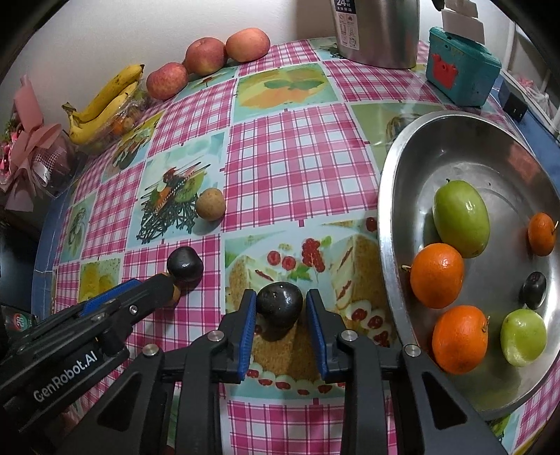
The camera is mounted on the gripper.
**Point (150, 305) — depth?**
10.0 cm

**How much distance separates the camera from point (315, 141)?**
16.3 cm

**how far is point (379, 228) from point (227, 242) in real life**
10.2 cm

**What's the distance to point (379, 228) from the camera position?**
9.8 cm

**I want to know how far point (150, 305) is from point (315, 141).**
16.8 cm

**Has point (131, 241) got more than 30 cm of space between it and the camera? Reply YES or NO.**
NO

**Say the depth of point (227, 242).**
15.2 cm

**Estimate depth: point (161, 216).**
18.0 cm

